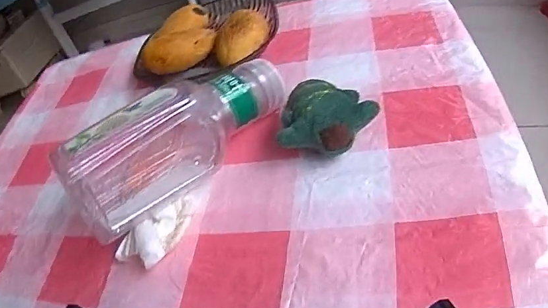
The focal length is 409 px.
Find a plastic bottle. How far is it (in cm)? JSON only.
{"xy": [153, 158], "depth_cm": 22.9}
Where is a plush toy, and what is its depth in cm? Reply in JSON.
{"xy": [322, 124], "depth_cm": 23.3}
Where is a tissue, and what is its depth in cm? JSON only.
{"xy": [160, 233], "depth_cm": 23.7}
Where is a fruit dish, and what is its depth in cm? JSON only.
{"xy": [261, 8], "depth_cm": 35.3}
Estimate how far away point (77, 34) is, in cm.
155.5
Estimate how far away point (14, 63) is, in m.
1.30
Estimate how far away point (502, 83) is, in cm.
81.3
